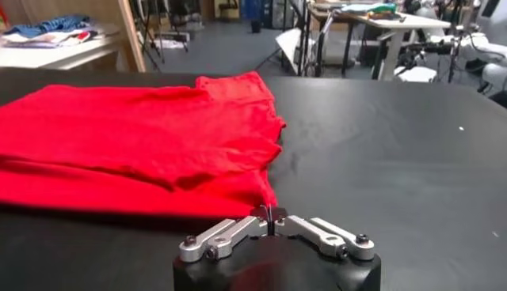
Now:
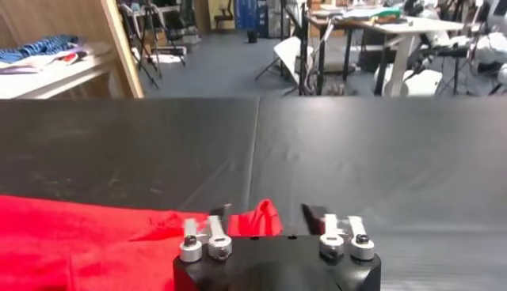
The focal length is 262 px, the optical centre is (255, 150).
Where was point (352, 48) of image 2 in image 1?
[353, 42]
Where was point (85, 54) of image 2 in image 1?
[96, 33]
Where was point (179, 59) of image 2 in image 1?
[182, 45]
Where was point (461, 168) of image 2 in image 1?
[398, 129]
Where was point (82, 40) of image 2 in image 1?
[94, 20]
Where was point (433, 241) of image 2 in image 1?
[360, 170]
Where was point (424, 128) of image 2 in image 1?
[381, 103]
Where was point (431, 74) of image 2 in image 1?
[423, 70]
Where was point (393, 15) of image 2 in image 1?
[388, 11]
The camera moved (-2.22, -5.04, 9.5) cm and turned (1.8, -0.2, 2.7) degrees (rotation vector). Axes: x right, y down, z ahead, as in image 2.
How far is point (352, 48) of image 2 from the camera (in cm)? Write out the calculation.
Match in image 1: (353, 42)
Lens distortion: small
Corrected for the turn = (353, 42) rotated by (-1.8, 0.2, -2.7) degrees = (348, 47)
Shift in x = 348 − 352 = -4 px, too small to triangulate
Depth ≈ 379.7 cm
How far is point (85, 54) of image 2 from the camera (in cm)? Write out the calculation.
Match in image 1: (96, 33)
Lens distortion: small
Corrected for the turn = (96, 33) rotated by (-1.8, 0.2, -2.7) degrees = (94, 50)
Shift in x = 94 − 85 = 9 px, too small to triangulate
Depth ≈ 97.3 cm
